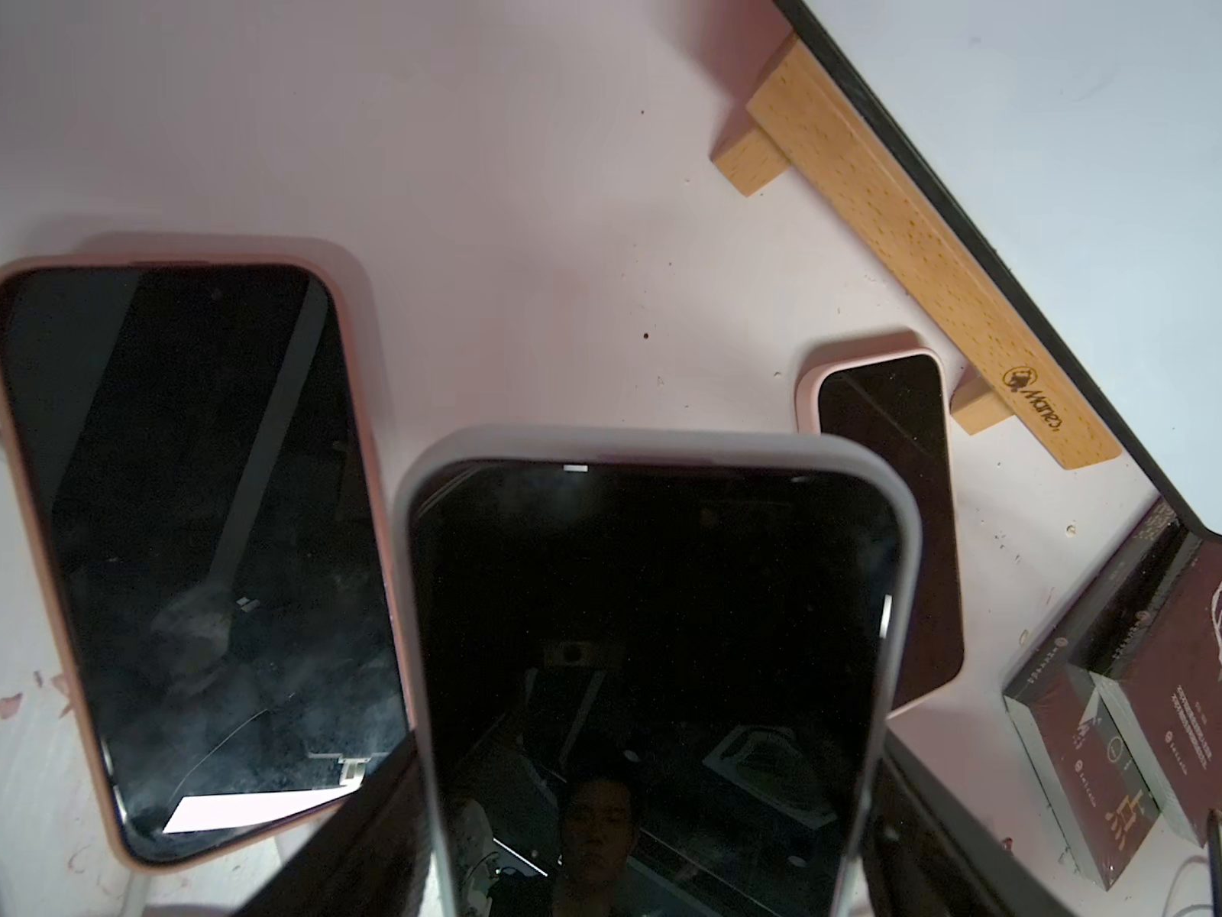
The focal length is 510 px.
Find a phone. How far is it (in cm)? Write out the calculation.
Position in the image: (189, 434)
Edge pixels: (146, 263), (279, 827)
Size in the image = sqrt((279 - 146)^2 + (827 - 263)^2) = 579 px
Physical size ≈ 14.9 cm
Depth = focal length * physical size / size in the image = 510 * 14.9 / 579 = 13.1 cm
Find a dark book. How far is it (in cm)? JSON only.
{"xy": [1193, 679], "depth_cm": 29.5}
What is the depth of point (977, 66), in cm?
14.5
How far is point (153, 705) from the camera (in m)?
0.135
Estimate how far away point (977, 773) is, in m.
0.277
